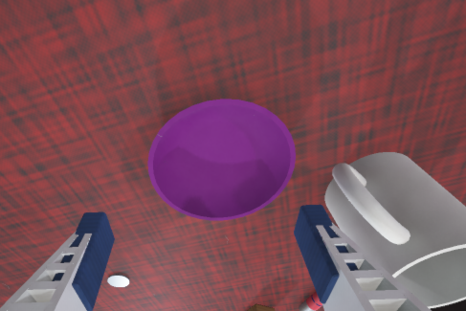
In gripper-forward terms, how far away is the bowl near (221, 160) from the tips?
5.6 cm along the approach axis.
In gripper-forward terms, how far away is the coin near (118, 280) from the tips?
5.9 cm along the approach axis.
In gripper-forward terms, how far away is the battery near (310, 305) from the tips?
5.3 cm along the approach axis.
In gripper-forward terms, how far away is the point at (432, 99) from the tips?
6.1 cm along the approach axis.
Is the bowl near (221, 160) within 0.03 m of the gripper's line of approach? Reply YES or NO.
YES
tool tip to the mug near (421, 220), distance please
The mug near (421, 220) is 11.3 cm away.
